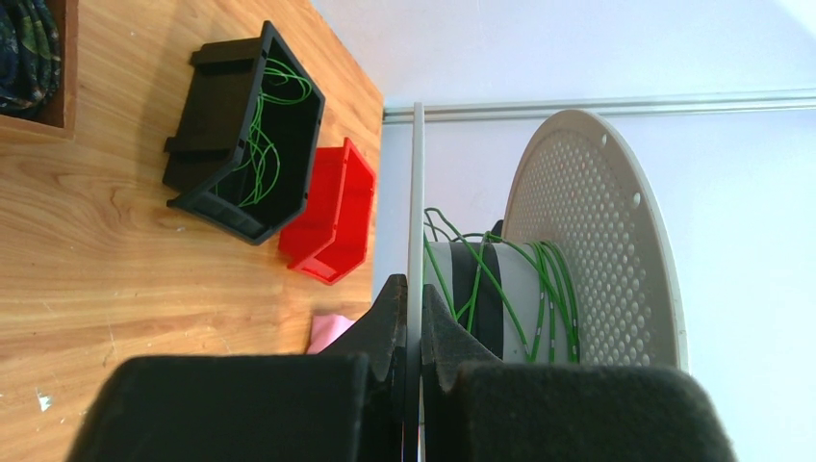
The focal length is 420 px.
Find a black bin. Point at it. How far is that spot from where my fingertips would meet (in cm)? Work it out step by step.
Where the fingertips would meet: at (413, 287), depth ≈ 14.9 cm
Black bin: at (219, 175), depth ≈ 33.6 cm
Ahead = object depth − fingertip depth = 33.6 − 14.9 = 18.7 cm
Right of the fingertips ≈ -15.8 cm
Down from the fingertips ≈ -6.7 cm
Straight-line distance = √(ahead² + right² + down²) = √(18.7² + (-15.8)² + (-6.7)²) = 25.4 cm
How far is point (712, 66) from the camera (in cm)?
73.8
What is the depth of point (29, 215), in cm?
26.1
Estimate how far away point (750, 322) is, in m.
0.81
